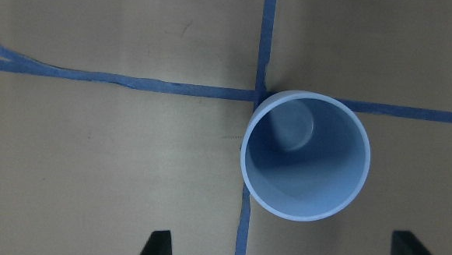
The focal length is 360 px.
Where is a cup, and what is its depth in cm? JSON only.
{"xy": [305, 151], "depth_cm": 31.0}
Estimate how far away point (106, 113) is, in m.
0.313
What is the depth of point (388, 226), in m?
0.333
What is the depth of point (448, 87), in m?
0.315
